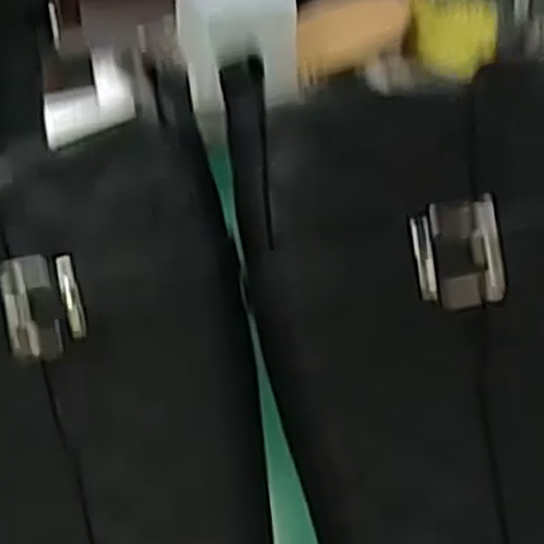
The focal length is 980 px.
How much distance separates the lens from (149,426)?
0.993 feet

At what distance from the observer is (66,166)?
301 mm

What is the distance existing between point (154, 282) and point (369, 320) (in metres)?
0.066

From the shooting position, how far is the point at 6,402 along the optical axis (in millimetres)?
314

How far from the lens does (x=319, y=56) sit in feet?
3.771

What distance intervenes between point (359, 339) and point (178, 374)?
0.057 meters

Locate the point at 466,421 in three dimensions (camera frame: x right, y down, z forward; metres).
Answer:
(0.061, 0.047, 0.306)

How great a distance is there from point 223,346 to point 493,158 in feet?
0.320

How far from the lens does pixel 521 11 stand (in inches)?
45.28

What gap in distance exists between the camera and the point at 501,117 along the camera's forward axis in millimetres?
292

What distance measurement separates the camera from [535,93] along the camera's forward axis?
11.66 inches

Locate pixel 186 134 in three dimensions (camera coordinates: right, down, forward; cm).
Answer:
(-2.6, -4.2, 30.4)

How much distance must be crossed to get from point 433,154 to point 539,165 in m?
0.036

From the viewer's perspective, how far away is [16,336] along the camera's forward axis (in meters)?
0.304

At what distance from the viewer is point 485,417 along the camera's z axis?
0.310 metres

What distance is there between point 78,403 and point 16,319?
33 millimetres

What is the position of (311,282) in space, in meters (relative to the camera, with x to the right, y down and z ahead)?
(0.012, 0.003, 0.294)

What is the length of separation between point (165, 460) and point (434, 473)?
85mm
